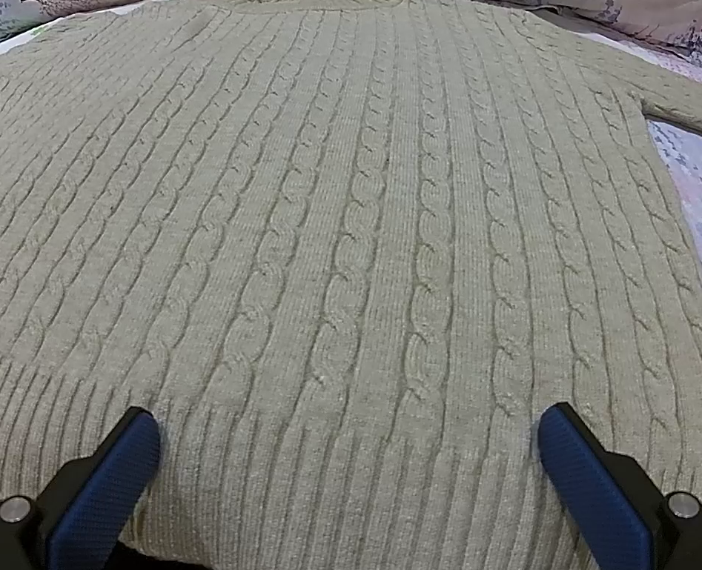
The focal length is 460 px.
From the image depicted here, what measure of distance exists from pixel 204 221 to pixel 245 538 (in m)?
0.110

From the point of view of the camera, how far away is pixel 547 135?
0.205 meters

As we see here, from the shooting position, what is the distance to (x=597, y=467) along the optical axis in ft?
0.269

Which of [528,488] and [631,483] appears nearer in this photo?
[631,483]

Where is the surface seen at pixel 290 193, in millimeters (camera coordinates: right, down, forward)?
(-23, -35, 171)

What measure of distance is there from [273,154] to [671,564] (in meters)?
0.190

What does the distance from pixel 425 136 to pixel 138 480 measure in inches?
6.92

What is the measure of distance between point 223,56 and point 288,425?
0.783 ft

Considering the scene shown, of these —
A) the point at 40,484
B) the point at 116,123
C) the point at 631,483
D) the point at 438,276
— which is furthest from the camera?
the point at 116,123

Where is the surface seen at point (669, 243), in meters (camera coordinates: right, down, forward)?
(0.134, -0.018, 0.159)

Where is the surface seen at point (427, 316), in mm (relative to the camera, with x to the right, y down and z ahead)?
(23, 9, 138)

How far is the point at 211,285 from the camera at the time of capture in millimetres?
144

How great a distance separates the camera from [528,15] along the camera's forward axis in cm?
32.8

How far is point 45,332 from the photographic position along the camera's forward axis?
129mm

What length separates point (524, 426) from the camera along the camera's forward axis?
0.376 ft

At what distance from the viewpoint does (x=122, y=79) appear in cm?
24.1

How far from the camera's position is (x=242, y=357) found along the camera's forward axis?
0.127m

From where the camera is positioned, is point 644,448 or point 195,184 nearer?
point 644,448

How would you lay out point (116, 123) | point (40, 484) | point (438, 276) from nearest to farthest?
1. point (40, 484)
2. point (438, 276)
3. point (116, 123)

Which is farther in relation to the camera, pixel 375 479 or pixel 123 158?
pixel 123 158

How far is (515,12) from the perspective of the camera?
0.328 metres

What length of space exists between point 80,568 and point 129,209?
0.139m

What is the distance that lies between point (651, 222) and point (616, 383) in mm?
88
